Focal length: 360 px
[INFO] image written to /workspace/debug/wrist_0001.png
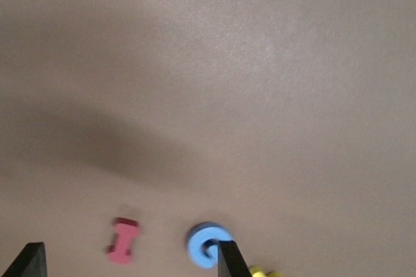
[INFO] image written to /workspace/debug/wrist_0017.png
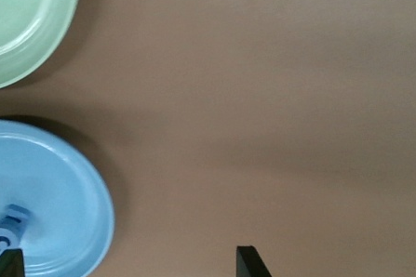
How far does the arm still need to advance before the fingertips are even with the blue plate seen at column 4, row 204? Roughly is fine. About 0.18 metres
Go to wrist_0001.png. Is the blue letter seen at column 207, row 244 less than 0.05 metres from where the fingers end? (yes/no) No
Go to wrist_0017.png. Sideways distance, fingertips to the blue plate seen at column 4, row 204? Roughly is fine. 0.13 metres to the left
